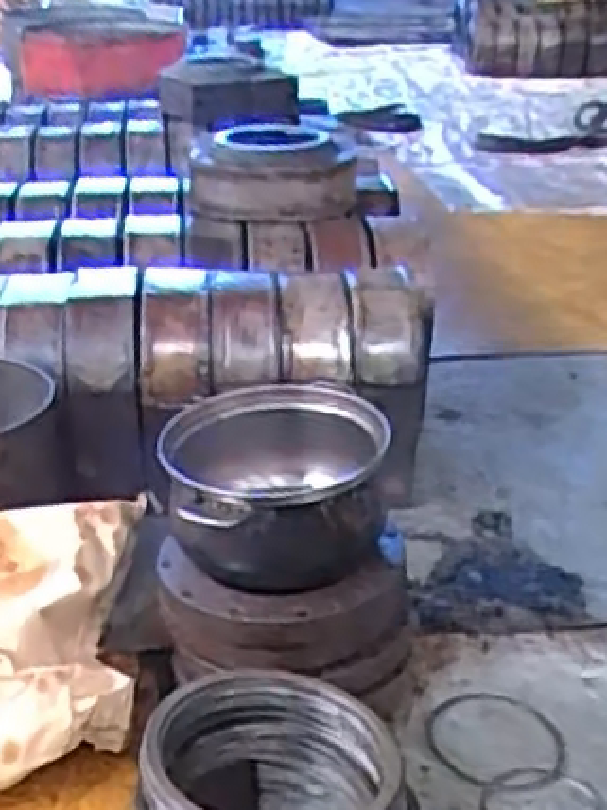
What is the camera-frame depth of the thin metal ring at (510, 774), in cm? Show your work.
Opposite edges: (426, 743), (566, 743)
Physical span parallel to the image plane ≈ 13.5 cm
Span in the image = 566 - 426 = 140 px
Focal length ≈ 1150 px
Depth = focal length · physical span / span in the image = 1150 · 13.5 / 140 = 110.9 cm
